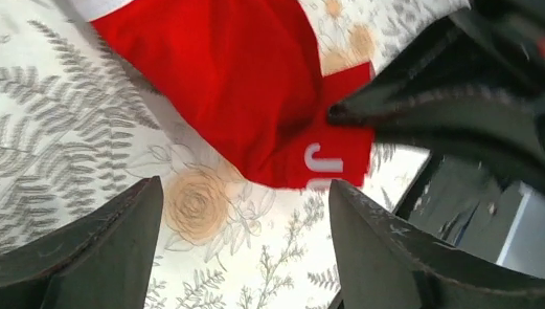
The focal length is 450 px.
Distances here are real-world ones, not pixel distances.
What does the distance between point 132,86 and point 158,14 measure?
0.041 meters

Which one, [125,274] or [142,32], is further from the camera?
[142,32]

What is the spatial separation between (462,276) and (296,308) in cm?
21.9

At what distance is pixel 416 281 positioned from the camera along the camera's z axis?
0.073 meters

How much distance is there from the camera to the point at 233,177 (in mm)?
260

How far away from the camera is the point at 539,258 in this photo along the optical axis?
0.492 metres

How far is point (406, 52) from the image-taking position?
22.9cm

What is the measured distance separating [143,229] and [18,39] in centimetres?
13.0

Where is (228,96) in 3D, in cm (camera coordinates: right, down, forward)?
(-2.2, -2.9, 22.3)

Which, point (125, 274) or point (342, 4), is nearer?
point (125, 274)

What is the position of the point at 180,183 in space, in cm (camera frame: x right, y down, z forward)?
(-4.9, 1.5, 23.8)

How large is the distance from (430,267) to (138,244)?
72 mm

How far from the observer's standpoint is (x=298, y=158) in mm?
223

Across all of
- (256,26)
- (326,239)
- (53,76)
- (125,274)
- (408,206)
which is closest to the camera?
(125,274)

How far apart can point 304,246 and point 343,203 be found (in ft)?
0.553

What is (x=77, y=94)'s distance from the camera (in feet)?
0.683

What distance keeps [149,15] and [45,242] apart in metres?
0.145

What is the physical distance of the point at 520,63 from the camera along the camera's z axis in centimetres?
16.1

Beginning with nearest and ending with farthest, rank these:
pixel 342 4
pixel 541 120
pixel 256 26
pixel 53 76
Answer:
pixel 541 120 < pixel 53 76 < pixel 256 26 < pixel 342 4

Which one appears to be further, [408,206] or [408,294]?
[408,206]

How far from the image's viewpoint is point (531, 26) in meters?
0.163

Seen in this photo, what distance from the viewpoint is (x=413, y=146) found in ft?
0.717

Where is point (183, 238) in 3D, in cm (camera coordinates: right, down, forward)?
(-4.7, 4.4, 23.6)
